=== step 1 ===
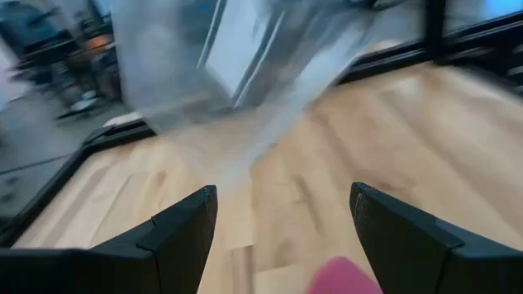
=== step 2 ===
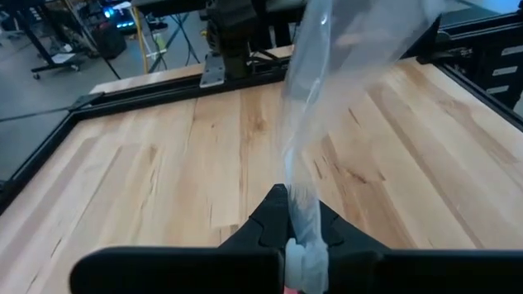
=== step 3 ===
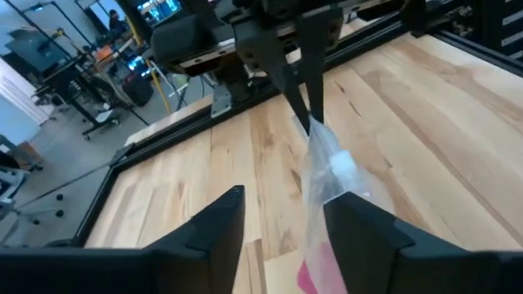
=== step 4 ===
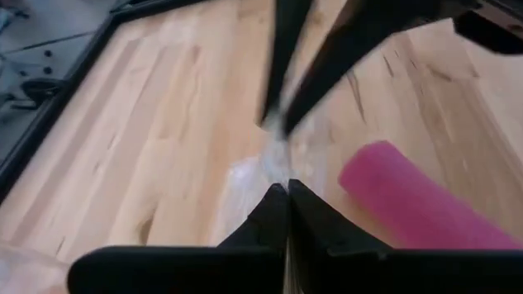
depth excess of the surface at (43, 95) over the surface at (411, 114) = 178 millimeters
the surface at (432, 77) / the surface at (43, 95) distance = 540 millimeters
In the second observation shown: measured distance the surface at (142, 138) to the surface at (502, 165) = 524 millimeters
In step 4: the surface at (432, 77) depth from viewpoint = 263 millimeters
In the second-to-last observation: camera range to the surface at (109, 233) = 495 millimeters
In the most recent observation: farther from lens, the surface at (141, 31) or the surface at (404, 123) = the surface at (141, 31)
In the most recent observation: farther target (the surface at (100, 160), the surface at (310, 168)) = the surface at (100, 160)
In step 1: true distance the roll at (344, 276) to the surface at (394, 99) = 316 millimeters
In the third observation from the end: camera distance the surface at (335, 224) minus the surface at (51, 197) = -339 millimeters
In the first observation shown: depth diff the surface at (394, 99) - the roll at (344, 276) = 208 millimeters
